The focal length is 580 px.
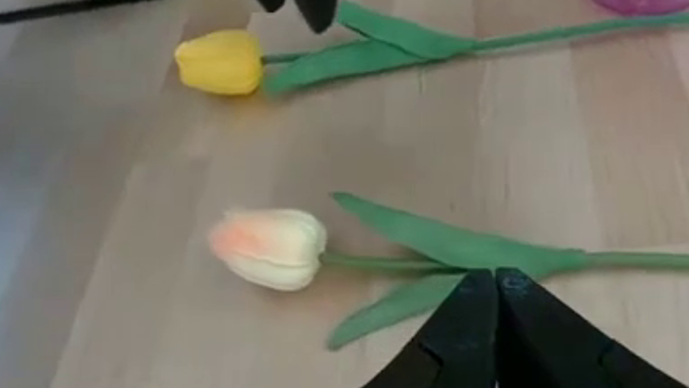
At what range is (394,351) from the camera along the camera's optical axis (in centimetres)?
22.2

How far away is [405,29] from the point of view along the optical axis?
31.5 cm

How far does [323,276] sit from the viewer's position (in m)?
0.25

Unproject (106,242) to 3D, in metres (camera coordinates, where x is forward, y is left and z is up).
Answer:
(0.305, 0.117, -0.024)

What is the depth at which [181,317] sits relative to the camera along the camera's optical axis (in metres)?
0.26

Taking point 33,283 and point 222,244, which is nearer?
point 222,244

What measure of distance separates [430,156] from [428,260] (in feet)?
0.18

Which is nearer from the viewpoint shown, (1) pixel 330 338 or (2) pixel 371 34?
(1) pixel 330 338

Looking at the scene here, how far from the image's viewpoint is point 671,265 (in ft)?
0.67

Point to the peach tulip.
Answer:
(269,247)

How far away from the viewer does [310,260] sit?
0.776ft

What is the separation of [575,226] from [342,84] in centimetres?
14.9

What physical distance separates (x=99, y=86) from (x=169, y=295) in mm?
176

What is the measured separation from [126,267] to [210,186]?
5.5 cm

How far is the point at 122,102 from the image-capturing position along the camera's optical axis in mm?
368

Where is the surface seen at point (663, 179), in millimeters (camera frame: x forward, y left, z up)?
(224, -132, 6)

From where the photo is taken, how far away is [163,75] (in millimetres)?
371

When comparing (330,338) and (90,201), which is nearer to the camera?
(330,338)
